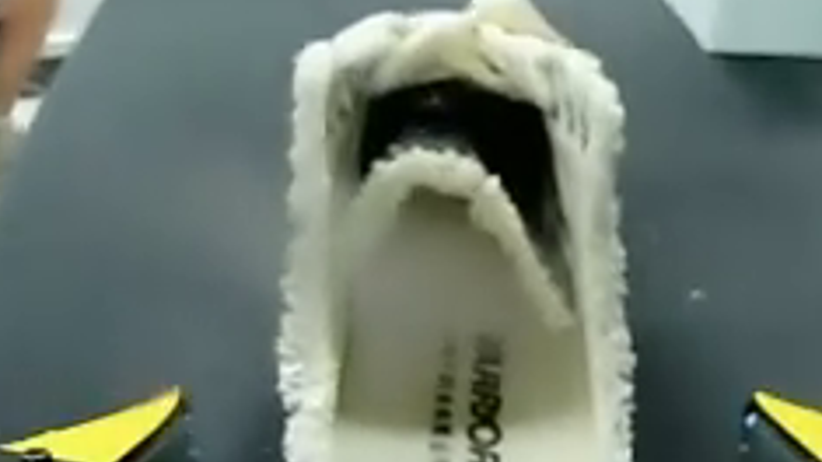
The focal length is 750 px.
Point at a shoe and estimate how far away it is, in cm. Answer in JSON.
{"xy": [456, 337], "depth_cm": 20.5}
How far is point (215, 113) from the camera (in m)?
0.336
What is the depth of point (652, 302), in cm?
25.6
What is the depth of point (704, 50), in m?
0.425
